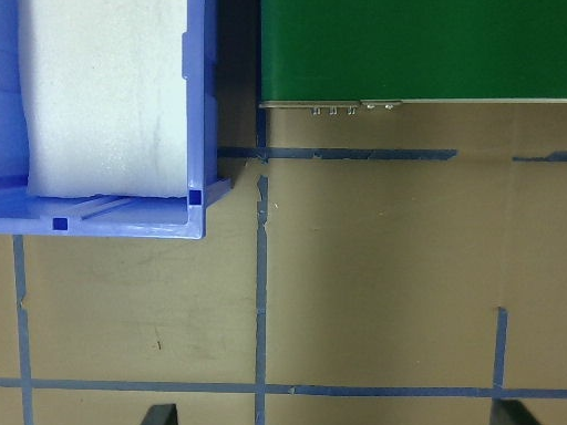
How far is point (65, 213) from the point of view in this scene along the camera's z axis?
0.387 metres

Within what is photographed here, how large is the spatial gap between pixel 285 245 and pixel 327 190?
0.067 meters

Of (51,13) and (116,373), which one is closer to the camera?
(51,13)

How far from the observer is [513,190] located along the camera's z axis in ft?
1.606

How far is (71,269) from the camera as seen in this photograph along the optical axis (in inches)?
20.10

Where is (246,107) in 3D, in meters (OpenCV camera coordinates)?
(-0.035, -0.098, 0.487)

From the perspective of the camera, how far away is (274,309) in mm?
510

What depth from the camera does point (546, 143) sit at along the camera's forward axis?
1.587 feet

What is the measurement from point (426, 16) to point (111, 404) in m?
0.472

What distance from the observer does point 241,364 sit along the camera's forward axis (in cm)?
51.7

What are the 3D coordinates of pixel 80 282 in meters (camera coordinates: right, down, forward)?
(-0.202, 0.070, 0.512)

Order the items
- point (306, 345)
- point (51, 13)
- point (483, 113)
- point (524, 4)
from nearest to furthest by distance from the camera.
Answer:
1. point (524, 4)
2. point (51, 13)
3. point (483, 113)
4. point (306, 345)

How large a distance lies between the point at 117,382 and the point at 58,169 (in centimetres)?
22.3

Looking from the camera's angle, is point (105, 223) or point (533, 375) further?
point (533, 375)

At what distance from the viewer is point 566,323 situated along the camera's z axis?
504 mm

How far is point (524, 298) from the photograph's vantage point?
0.502m

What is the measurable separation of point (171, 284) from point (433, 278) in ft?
0.851

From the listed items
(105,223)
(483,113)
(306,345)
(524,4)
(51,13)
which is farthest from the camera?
(306,345)

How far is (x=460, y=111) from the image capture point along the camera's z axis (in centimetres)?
48.2

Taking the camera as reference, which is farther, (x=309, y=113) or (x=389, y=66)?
(x=309, y=113)

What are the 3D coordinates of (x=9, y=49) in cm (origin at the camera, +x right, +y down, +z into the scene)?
(-23.4, -13.9, 44.6)

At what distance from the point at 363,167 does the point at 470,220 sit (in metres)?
0.116

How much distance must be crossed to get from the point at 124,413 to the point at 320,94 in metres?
0.377
